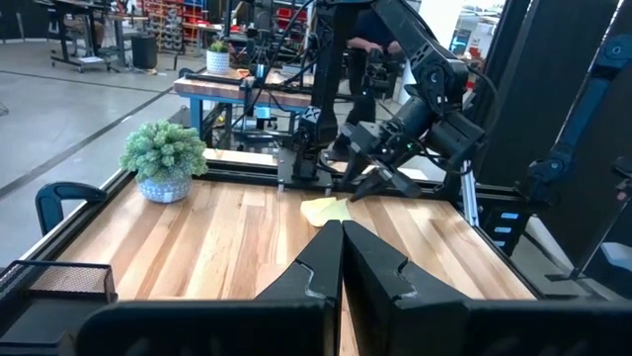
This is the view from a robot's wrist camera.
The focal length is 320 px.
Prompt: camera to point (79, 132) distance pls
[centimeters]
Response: About 305.7 cm from the camera.

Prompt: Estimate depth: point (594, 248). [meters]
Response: The depth is 2.131 m.

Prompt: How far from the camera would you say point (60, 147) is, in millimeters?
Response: It's about 2728 mm away.

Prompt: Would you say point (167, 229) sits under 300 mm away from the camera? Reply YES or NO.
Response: NO

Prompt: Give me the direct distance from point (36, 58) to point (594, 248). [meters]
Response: Somewhere around 7.753 m.

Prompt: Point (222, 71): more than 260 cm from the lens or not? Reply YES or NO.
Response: NO

